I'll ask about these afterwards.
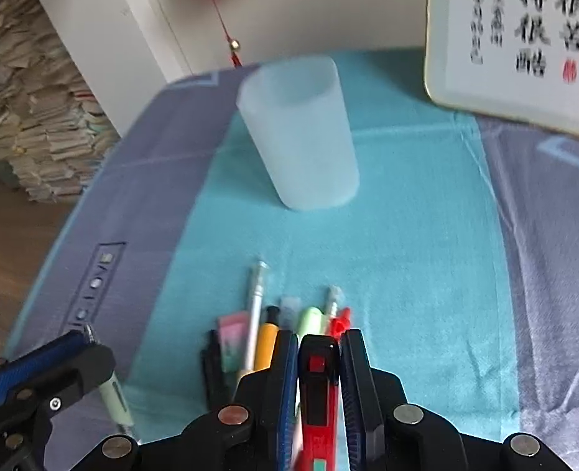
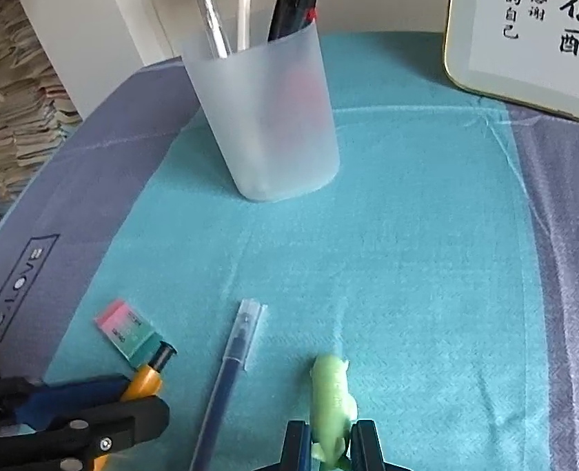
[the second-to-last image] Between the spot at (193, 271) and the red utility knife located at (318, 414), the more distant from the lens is the spot at (193, 271).
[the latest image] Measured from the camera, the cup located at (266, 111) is 21.0 cm away.
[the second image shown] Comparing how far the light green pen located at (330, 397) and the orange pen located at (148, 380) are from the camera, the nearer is the light green pen.
